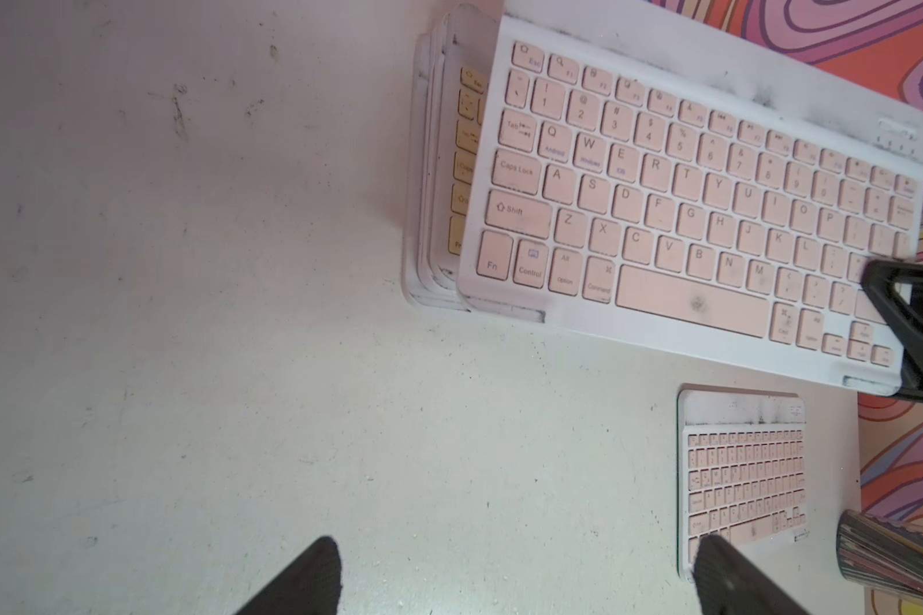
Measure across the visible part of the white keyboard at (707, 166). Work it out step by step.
Physical span ≈ 14.5 cm
Opposite edges: (670, 350), (733, 37)
Span in pixels = √((733 - 670)² + (350 - 37)²) = 319 px
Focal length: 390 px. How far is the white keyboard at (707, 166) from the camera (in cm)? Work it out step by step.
Depth = focal length · physical span / span in pixels = 390 · 14.5 / 319 = 17.7 cm
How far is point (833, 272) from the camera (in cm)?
20.5
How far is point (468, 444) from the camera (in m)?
0.224
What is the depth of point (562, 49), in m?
0.173
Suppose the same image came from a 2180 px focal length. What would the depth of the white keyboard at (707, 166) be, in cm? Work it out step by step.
Depth = focal length · physical span / span in pixels = 2180 · 14.5 / 319 = 99.1 cm
